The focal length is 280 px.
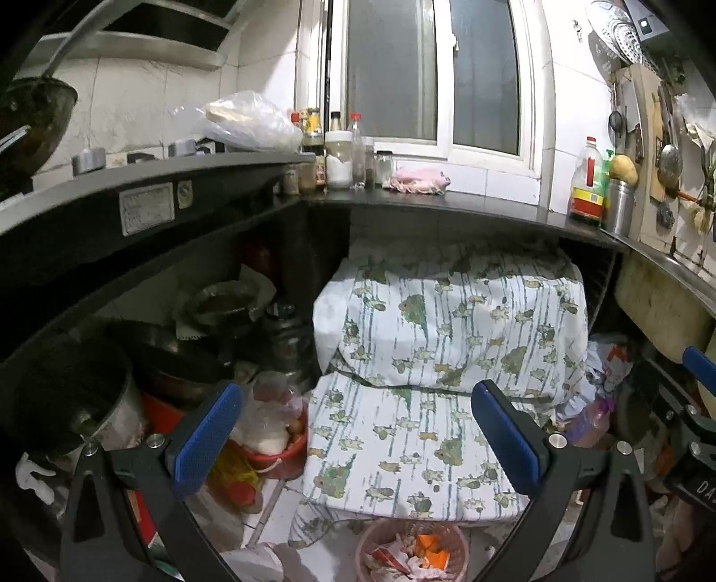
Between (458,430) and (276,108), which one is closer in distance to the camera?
(276,108)

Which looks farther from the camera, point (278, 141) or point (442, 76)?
point (442, 76)

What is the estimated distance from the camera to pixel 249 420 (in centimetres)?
56.0

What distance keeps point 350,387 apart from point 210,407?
0.63 metres

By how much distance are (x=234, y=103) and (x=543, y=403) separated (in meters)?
0.95

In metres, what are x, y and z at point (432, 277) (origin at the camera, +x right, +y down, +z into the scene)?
(0.182, -0.059, 0.657)

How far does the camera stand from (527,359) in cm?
55.9

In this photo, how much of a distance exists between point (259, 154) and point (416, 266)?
51.5 cm

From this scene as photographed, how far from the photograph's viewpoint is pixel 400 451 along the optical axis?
52.3 centimetres

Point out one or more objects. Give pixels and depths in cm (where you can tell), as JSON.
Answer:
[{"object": "pink mesh basket", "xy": [412, 553]}, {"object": "red bucket", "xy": [273, 461], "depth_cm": 57.2}, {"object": "plastic bag", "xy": [269, 417], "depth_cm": 60.6}]

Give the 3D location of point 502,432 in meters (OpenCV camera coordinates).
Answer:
(0.051, 0.046, 0.080)

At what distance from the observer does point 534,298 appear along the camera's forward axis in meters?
0.51

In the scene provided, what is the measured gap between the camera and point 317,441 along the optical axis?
536mm

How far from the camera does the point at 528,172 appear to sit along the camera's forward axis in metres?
0.75

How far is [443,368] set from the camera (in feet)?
2.05

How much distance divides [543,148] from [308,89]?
2.803 ft

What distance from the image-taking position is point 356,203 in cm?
51.5

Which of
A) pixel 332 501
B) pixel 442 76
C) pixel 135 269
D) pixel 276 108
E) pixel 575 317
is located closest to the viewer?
pixel 135 269
